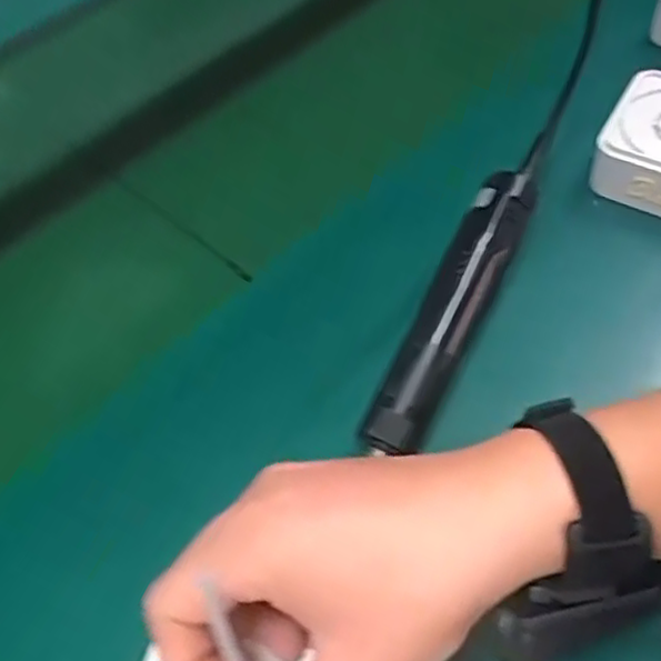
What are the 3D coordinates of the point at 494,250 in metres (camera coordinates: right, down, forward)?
(0.102, -0.050, 0.441)

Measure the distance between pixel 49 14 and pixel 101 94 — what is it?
0.318 ft

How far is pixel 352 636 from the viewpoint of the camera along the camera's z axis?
27.1 centimetres

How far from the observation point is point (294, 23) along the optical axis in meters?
0.719

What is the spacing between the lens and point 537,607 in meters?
0.297

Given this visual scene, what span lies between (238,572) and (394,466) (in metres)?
0.075

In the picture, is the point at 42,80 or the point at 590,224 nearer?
the point at 590,224

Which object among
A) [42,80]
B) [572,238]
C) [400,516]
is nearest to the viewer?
[400,516]

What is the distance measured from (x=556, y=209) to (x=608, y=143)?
56 mm

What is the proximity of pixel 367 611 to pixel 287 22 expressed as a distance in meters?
0.603

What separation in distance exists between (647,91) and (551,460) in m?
0.327

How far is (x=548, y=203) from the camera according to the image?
471 mm

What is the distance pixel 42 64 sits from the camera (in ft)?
2.691

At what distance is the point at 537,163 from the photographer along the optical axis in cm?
47.2

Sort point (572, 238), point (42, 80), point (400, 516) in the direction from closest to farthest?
point (400, 516), point (572, 238), point (42, 80)

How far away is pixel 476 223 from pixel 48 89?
1.943ft

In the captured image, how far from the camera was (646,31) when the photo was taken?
0.588 m

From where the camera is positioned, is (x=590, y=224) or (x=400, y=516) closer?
(x=400, y=516)

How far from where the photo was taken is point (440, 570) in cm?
27.0

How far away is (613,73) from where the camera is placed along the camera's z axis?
506 mm

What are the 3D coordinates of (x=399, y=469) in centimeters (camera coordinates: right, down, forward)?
(2.9, 5.6, 30.4)

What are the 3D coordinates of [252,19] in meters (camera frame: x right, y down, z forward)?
(-0.091, -0.374, 0.879)
